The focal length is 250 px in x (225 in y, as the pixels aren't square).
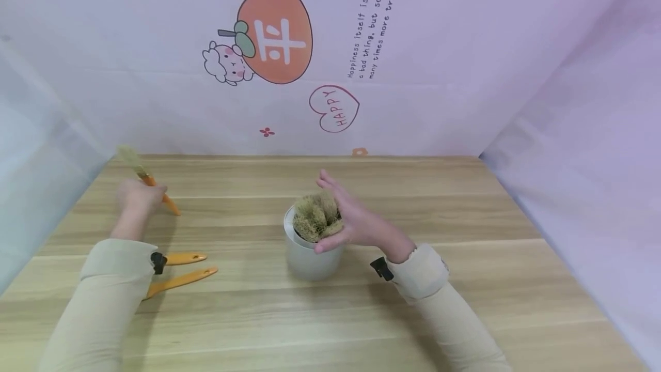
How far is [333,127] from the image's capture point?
0.590m

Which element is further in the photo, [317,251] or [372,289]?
[372,289]

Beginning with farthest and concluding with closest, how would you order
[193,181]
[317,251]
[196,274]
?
[193,181] > [196,274] > [317,251]

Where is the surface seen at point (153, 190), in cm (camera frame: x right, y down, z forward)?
(-28.1, 0.9, 40.5)

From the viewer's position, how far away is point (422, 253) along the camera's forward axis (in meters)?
0.320

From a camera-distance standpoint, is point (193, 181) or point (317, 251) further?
point (193, 181)

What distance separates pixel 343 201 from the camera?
0.344 m

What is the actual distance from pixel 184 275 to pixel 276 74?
17.16 inches

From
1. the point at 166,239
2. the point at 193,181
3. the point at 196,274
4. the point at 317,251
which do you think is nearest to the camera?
the point at 317,251

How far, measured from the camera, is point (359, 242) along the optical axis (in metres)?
0.327

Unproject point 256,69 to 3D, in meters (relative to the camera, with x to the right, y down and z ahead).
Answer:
(-0.126, -0.240, 0.456)

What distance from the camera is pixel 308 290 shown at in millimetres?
421

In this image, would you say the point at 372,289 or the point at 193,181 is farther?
the point at 193,181

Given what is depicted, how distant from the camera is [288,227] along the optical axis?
1.159ft

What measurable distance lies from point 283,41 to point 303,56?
0.042m

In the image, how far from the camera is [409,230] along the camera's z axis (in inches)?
21.10

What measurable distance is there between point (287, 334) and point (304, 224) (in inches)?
8.02

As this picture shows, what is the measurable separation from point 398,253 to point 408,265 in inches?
0.82

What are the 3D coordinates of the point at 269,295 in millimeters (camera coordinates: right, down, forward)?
(-91, 207, 413)

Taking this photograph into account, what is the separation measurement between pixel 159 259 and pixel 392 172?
1.726 ft

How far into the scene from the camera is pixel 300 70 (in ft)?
1.513

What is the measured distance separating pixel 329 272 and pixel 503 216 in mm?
425

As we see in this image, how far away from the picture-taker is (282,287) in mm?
424
